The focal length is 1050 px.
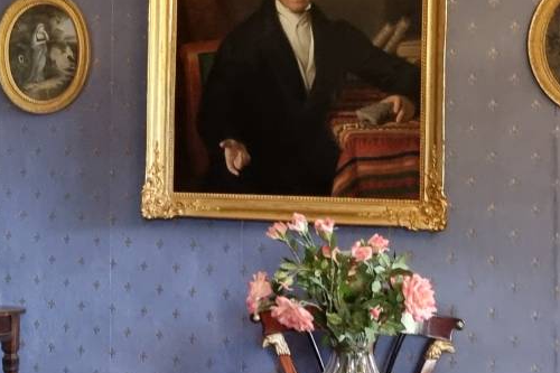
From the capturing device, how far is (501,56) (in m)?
4.10

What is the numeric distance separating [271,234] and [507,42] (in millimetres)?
1409

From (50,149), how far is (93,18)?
0.63m

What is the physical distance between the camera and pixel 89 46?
183 inches

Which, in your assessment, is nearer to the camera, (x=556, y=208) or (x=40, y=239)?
(x=556, y=208)

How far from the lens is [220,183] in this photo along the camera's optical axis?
4.45 meters

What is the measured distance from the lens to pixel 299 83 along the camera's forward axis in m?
4.33

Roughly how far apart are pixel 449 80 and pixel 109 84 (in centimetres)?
151

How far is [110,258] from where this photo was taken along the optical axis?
4.65 meters

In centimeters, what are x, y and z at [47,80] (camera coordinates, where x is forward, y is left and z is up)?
(472, 107, 49)

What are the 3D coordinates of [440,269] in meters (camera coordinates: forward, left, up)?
(4.19, -0.63, -0.32)

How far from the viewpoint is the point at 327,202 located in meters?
4.29

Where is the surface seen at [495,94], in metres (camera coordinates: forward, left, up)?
(4.11, -0.83, 0.36)

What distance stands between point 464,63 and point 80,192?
1790 millimetres

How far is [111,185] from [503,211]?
1.70 m

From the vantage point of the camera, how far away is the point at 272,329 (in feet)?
13.7

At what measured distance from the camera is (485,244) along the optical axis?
163 inches

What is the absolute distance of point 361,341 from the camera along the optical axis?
3.07 m

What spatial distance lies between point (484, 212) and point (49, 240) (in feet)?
6.40
